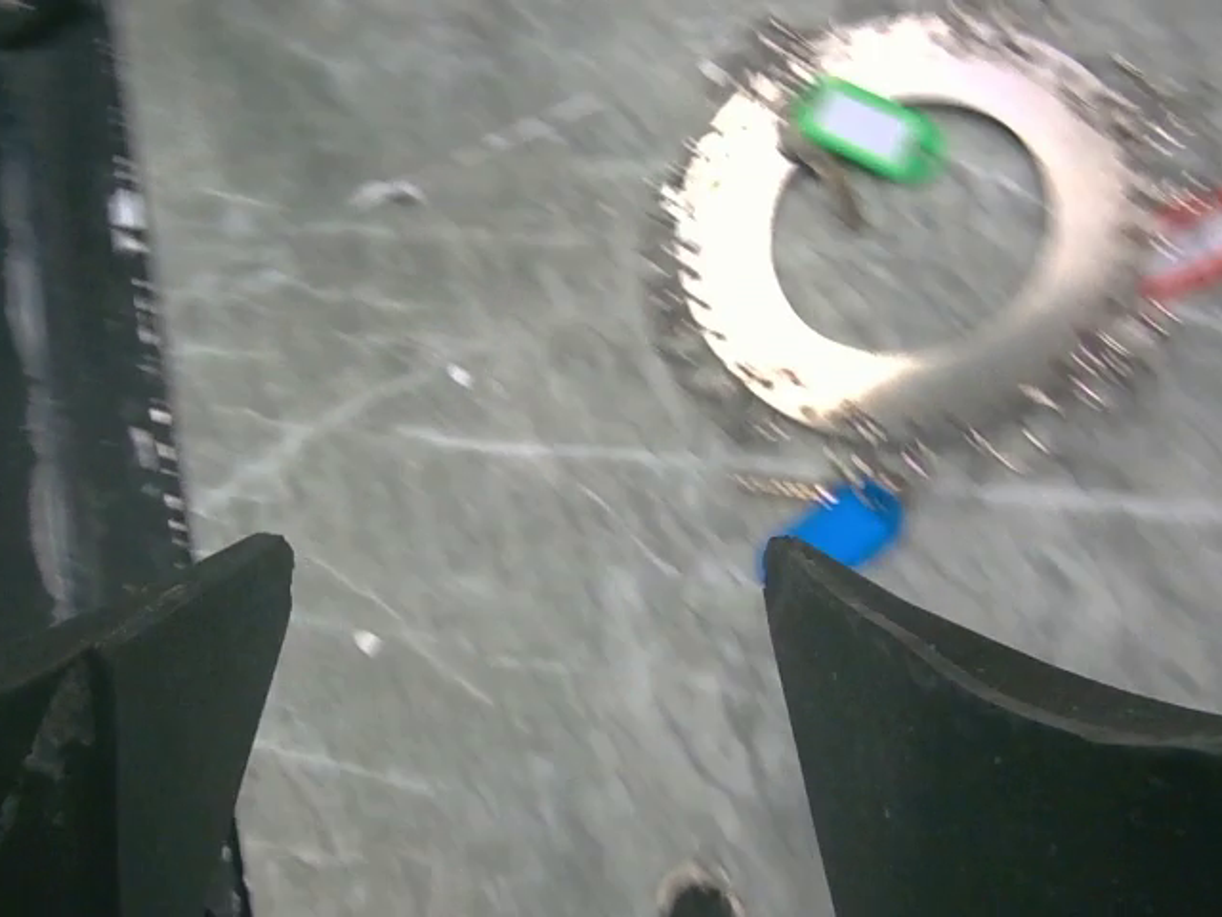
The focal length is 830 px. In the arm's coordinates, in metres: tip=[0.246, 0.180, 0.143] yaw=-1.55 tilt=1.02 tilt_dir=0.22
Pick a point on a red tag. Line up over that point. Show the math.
Red tag: at (1221, 230)
Going straight down, the gripper lands at: (667, 556)
Offset right in the image ≈ 0.163 m
Offset up in the image ≈ 0.094 m
Image right, in the arm's axes = (cos(yaw), sin(yaw)) = (cos(-1.55), sin(-1.55)) = (0.021, -1.000)
Image up, in the arm's axes = (-sin(yaw), cos(yaw)) = (1.000, 0.021)
Move = offset right × image right + offset up × image up = 0.163 × (0.021, -1.000) + 0.094 × (1.000, 0.021) = (0.097, -0.161) m
Target = tip + move = (0.246, 0.180) + (0.097, -0.161) = (0.343, 0.019) m
Distance to move = √(0.097² + (-0.161)²) = 0.188 m
Lined up before the move (within 0.02 m)? 0.188 ≥ 0.02, so no
